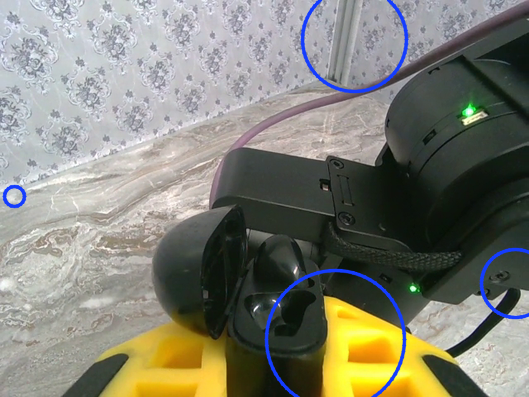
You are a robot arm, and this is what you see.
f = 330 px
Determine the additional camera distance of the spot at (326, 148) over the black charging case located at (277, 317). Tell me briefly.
by 515 mm

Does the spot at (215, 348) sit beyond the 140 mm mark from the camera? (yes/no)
No.

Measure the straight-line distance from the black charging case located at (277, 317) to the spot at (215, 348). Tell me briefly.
About 15 mm, straight-line.

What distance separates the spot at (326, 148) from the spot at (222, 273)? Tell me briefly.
approx 533 mm

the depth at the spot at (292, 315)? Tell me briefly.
Roughly 75 mm from the viewpoint.

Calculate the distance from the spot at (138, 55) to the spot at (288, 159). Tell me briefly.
About 482 mm.

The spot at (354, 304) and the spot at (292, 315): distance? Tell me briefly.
Around 102 mm.

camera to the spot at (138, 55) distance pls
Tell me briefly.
That's 525 mm.

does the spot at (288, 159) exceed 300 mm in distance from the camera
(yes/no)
No.

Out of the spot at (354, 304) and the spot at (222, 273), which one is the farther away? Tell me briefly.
The spot at (354, 304), it's more distant.

